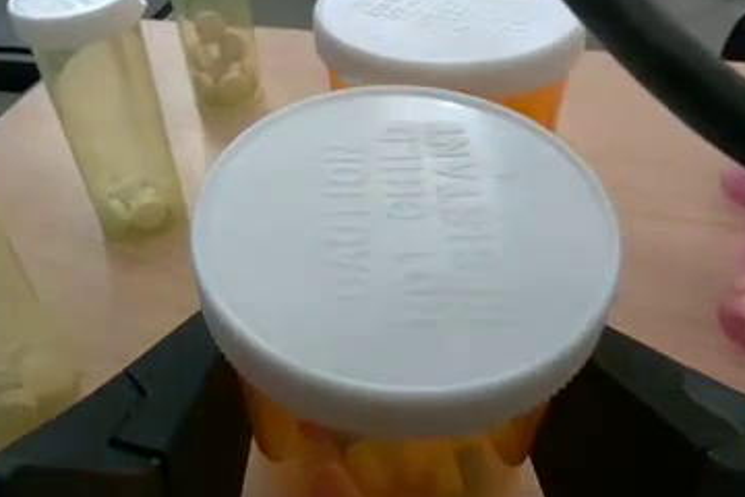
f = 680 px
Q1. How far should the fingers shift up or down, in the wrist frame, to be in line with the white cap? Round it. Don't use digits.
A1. Three centimetres up

